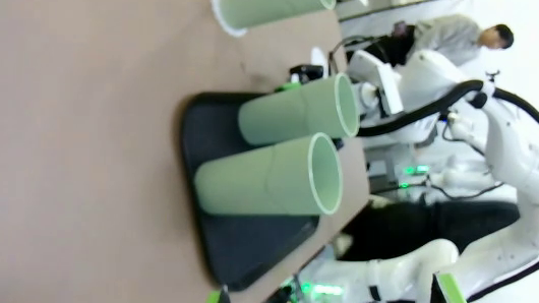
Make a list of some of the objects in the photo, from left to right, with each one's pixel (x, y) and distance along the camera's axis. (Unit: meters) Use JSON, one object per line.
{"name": "black tray", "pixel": [238, 250], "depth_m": 0.494}
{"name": "light green cup", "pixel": [303, 176], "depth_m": 0.358}
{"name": "light green cup", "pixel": [328, 106], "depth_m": 0.460}

